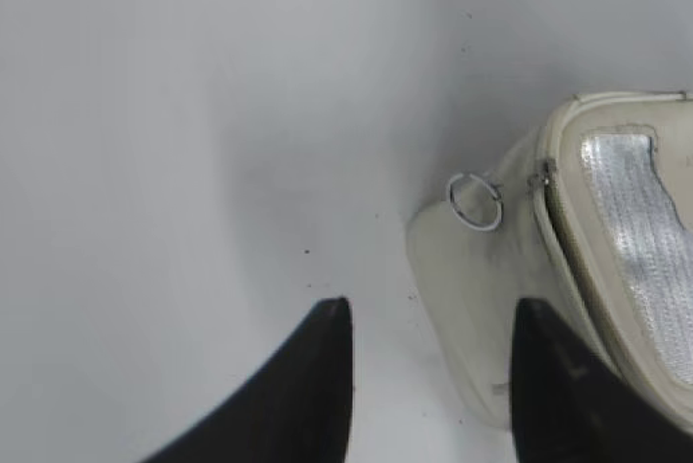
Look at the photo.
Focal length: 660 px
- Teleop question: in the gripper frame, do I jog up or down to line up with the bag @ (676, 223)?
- Down
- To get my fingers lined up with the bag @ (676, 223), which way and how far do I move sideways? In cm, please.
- 10.7 cm right
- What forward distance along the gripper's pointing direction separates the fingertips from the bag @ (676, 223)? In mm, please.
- Approx. 158 mm
